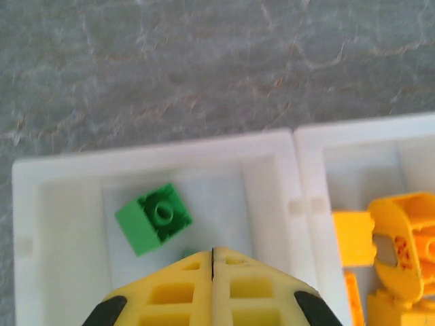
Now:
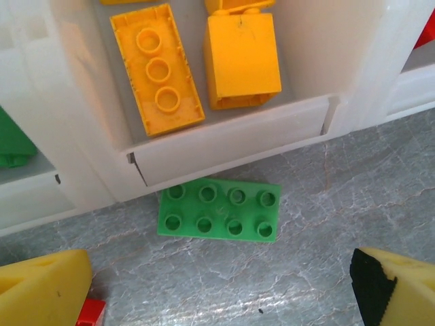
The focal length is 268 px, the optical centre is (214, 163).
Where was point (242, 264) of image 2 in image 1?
out of view
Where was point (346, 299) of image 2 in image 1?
out of view
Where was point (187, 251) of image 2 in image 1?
out of view
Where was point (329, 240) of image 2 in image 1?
out of view
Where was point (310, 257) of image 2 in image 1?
out of view
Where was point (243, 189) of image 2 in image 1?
out of view
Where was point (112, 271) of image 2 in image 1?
out of view
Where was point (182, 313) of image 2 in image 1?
out of view
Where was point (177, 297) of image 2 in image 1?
out of view
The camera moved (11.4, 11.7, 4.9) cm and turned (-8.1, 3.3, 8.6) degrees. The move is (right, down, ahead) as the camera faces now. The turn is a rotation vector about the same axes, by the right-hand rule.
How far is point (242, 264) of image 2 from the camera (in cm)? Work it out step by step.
Same point in image 1: out of view, so can't triangulate
Estimated depth ≈ 16.1 cm
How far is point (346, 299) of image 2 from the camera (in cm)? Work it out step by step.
Same point in image 1: out of view, so can't triangulate
Estimated depth ≈ 17.0 cm
